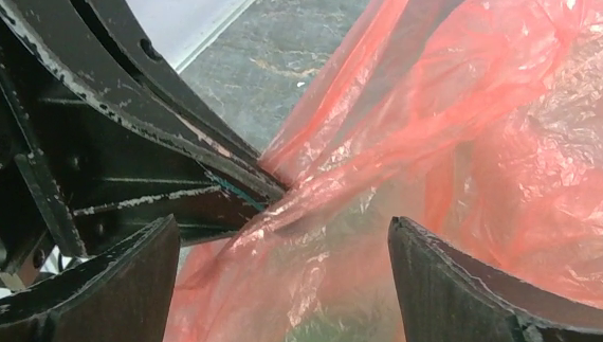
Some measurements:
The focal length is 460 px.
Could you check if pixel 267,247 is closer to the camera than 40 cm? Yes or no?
yes
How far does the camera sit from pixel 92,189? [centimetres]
Approximately 14.8 cm.
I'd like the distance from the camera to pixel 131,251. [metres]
About 0.107 m.
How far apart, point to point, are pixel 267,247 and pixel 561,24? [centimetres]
About 13.6 cm, straight-line.
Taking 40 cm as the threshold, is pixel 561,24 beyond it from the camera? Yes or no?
no
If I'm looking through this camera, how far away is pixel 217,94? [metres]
It's roughly 0.688 m from the lens.
